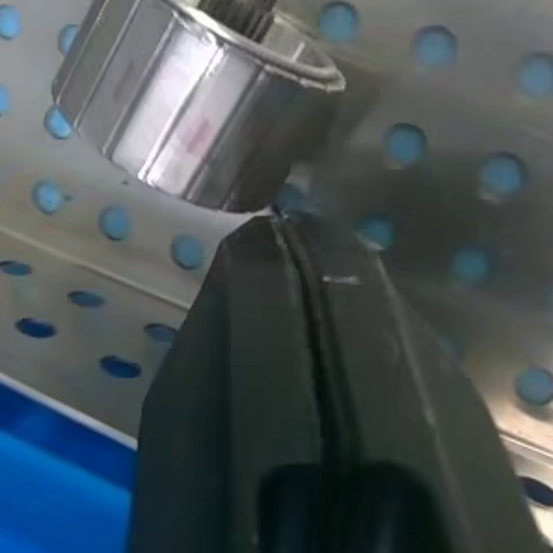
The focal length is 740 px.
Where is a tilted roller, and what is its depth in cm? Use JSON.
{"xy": [198, 77], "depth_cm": 8.5}
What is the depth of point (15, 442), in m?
0.104
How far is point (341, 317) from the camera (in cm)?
6.9
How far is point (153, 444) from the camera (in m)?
0.062
